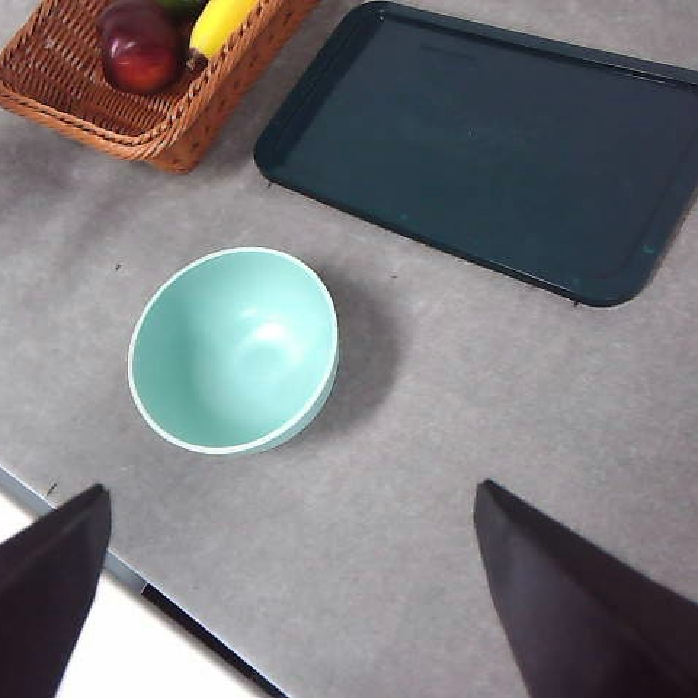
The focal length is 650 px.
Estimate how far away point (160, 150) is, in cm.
41.5
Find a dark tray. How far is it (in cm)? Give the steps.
Location: (499, 146)
Opposite edges: (313, 61), (690, 206)
Apparent size = √((690 − 313)² + (206 − 61)²) = 404 px
Actual size ≈ 26.9 cm
Depth = focal length × actual size / apparent size = 650 × 26.9 / 404 = 43.3 cm
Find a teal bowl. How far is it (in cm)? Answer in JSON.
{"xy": [234, 351], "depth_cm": 39.4}
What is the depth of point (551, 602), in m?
0.09
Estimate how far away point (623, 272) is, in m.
0.35
